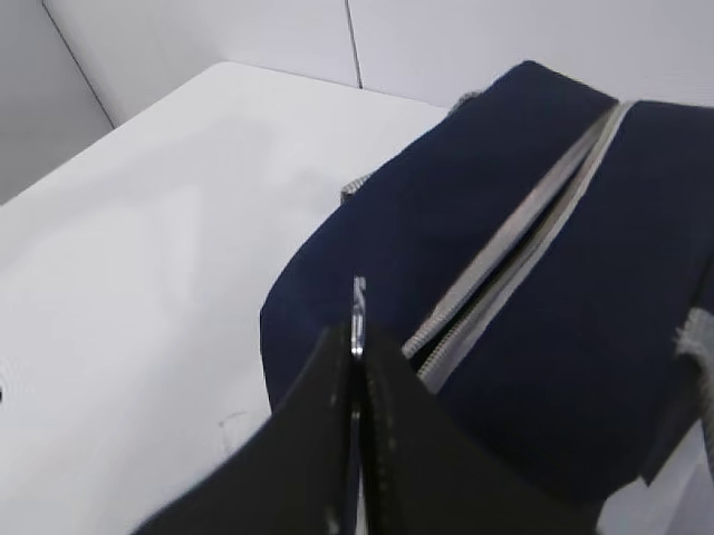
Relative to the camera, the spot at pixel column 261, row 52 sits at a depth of 30.5in.
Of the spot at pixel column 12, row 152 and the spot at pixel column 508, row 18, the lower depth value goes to the spot at pixel column 508, row 18.
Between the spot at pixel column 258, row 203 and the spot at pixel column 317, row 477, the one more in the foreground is the spot at pixel column 317, row 477.
